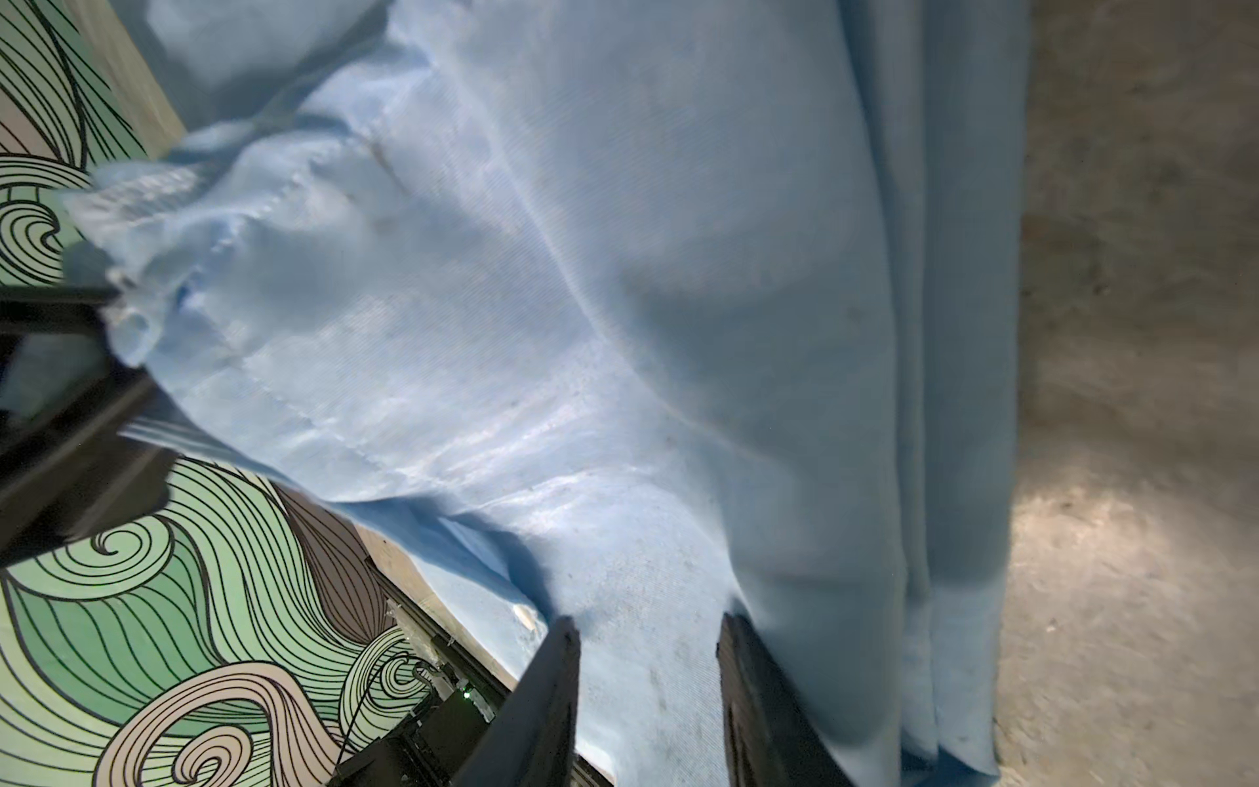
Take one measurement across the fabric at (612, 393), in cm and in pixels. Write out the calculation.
Physical size ≈ 13.7 cm
Opposite edges: (168, 393), (1013, 393)
Size in pixels = 1013 - 168 = 845 px
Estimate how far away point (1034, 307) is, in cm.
7.0
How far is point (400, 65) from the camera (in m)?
0.06
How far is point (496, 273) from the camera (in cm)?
6.9
